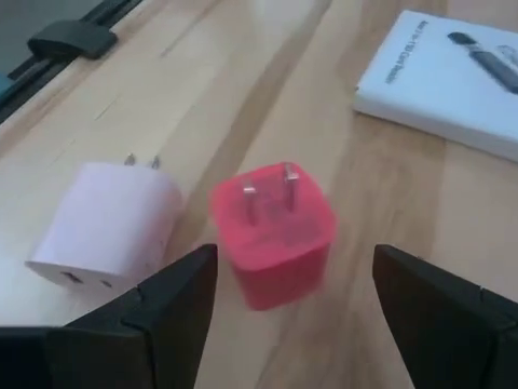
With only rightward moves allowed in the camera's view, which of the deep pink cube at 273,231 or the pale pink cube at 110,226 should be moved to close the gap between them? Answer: The pale pink cube.
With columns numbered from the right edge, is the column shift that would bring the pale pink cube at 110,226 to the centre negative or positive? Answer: Negative.
